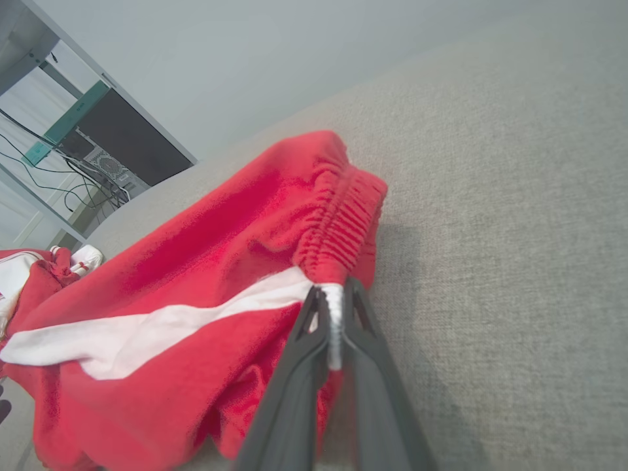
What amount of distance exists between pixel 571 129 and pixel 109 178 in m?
1.234

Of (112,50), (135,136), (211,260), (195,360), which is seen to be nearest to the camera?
(195,360)

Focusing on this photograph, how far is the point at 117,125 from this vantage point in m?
1.087

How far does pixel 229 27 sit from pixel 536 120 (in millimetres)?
535

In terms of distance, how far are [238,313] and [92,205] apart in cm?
149.4

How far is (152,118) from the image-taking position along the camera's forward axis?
27.37 inches

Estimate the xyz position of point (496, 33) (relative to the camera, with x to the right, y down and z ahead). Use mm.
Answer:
(139, -154, 234)

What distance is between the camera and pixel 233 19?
0.519 metres

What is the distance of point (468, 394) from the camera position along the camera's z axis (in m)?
0.100

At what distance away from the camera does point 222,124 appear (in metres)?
0.691

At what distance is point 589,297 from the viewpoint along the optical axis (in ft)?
0.315

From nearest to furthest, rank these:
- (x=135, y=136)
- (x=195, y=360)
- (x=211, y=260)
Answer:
(x=195, y=360) < (x=211, y=260) < (x=135, y=136)

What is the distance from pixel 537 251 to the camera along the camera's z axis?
0.372 ft

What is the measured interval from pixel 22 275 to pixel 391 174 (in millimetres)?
421

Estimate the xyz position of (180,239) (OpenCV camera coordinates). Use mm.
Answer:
(-58, 2, 143)

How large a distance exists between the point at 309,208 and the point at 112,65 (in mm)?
686

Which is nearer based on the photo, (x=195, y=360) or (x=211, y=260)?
(x=195, y=360)

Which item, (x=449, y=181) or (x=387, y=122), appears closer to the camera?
(x=449, y=181)

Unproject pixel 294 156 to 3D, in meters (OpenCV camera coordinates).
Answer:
(-0.007, -0.029, 0.118)

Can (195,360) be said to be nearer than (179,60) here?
Yes

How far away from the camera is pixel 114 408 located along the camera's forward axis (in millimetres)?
128

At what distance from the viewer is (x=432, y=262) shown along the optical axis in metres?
0.134

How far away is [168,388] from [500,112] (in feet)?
0.666
